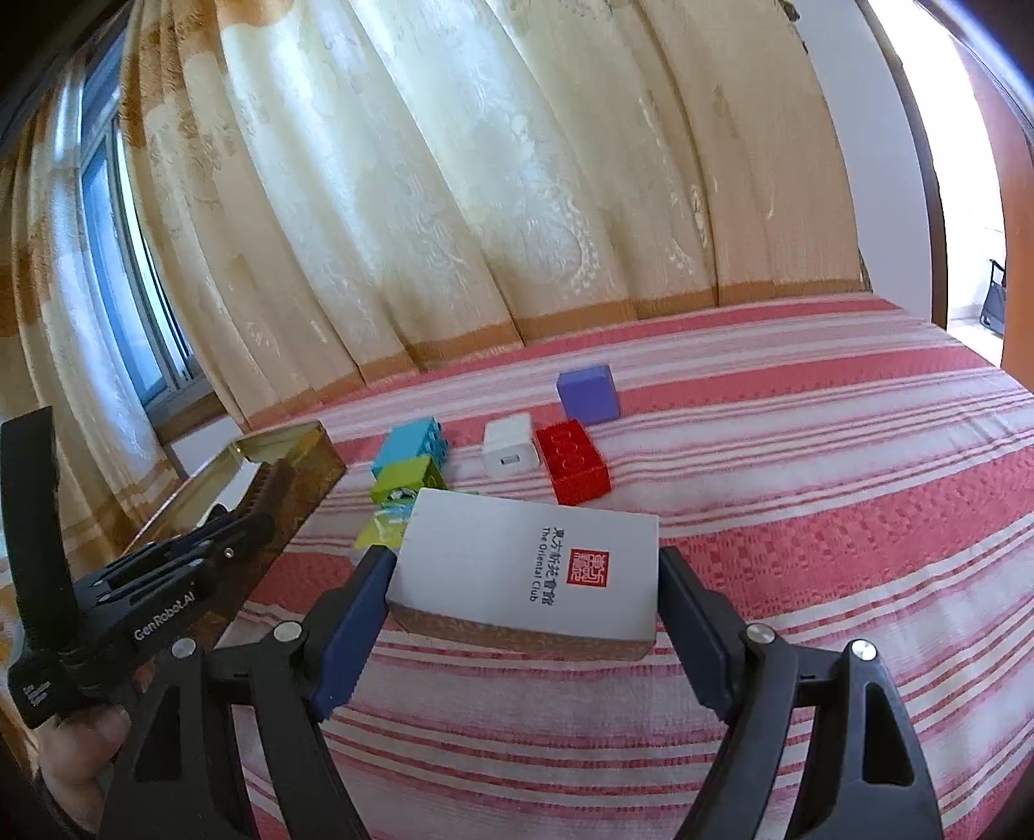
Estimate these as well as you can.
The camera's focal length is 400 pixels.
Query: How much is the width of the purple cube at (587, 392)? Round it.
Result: approx. 0.04 m
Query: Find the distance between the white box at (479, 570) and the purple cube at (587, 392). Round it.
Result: approx. 0.20 m
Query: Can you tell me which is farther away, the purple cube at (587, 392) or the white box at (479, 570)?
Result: the purple cube
